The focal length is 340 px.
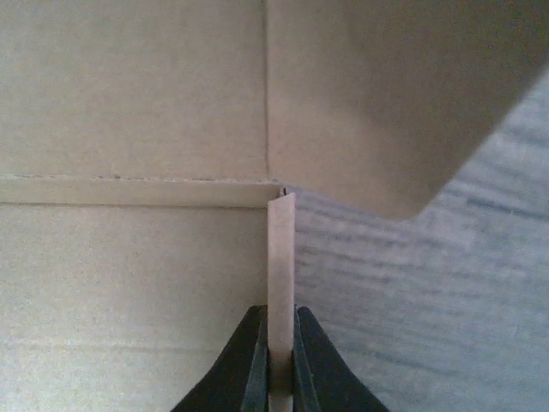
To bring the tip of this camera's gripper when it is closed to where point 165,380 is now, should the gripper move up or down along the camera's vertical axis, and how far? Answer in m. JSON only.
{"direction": "down", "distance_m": 0.018}

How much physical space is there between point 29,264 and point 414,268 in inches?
4.64

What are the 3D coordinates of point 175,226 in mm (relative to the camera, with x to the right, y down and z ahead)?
(-30, 6, 102)

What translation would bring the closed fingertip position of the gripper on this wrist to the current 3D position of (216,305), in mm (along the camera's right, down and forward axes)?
(-18, -4, 5)

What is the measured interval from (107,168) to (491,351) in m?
0.130

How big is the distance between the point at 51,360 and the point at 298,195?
89mm

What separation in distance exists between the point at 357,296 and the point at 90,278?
0.081 meters

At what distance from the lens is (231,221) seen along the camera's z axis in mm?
102

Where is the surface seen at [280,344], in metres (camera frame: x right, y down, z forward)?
(0.002, 0.032, 0.078)

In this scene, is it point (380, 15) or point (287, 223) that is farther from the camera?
point (380, 15)

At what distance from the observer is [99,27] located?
0.108 metres

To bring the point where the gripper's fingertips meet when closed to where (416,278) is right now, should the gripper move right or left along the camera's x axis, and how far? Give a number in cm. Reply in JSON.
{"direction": "right", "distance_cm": 4.2}

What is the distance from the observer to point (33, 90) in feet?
0.346

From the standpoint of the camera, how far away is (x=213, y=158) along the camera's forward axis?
10.4 centimetres

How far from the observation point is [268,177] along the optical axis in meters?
0.104

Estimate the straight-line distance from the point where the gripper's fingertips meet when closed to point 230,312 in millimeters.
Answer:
15

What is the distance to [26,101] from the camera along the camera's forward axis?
0.346ft

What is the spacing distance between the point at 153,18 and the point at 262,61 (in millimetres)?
39

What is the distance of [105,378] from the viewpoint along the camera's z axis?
9.8 centimetres

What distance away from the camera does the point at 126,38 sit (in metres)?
0.108

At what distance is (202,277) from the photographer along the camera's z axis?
10.1 centimetres

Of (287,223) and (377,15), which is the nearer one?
(287,223)

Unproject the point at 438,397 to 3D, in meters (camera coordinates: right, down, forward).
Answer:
(0.050, 0.057, 0.099)

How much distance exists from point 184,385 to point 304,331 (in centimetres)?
4.7
